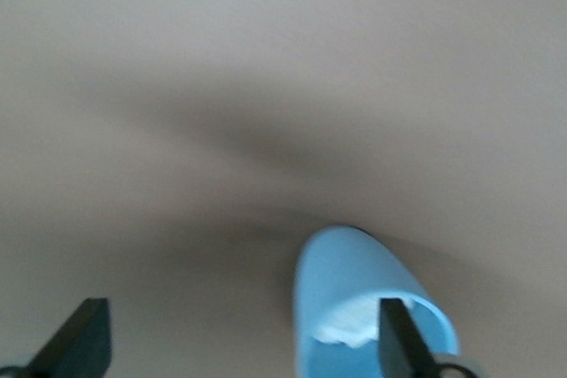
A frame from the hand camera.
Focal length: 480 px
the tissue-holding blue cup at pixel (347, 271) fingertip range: 10.8 cm.
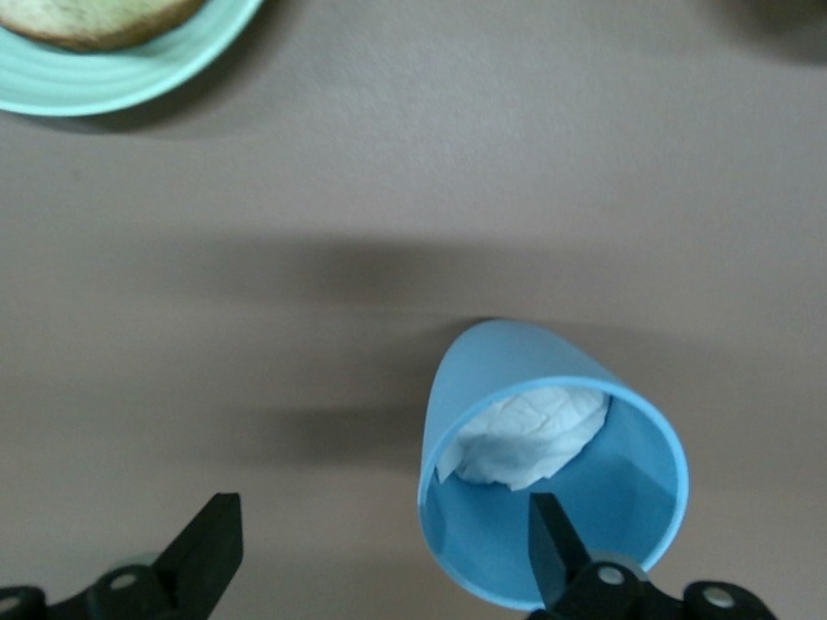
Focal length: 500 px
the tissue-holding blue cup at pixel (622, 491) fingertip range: 8.4 cm.
